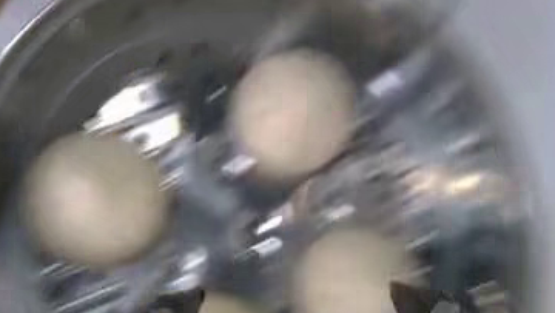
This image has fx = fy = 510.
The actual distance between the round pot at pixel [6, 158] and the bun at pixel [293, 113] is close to 6.1 inches.
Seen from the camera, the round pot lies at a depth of 10.4 inches.
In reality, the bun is 3.0 inches wide.
